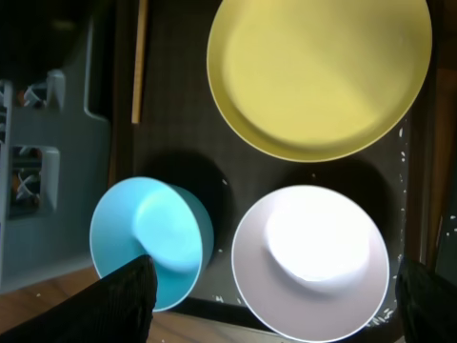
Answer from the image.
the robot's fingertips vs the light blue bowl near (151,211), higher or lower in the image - lower
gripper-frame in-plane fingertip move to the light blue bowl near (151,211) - left 12.6 cm, down 9.9 cm
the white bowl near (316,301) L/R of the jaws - right
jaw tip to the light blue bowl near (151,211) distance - 25.6 cm
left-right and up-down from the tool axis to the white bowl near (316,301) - right 3.7 cm, down 13.9 cm
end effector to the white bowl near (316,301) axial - 12.0 cm
